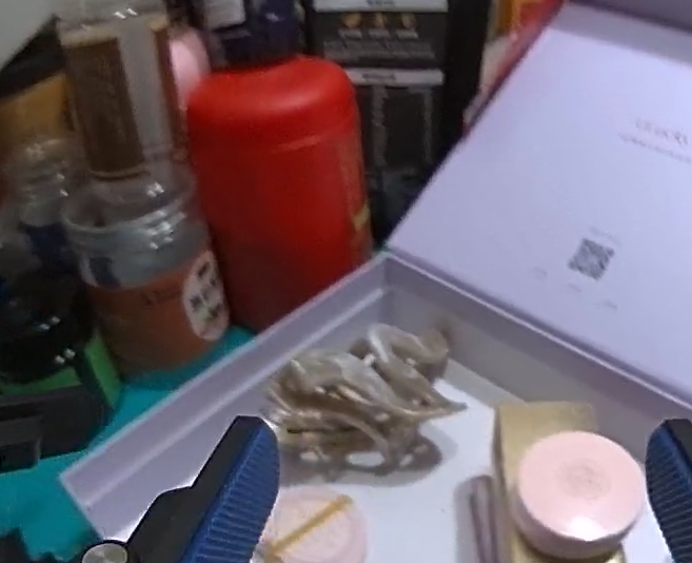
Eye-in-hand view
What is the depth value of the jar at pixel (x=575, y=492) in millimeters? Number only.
216
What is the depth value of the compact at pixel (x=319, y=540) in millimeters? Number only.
280
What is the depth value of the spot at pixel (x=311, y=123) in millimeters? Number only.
337
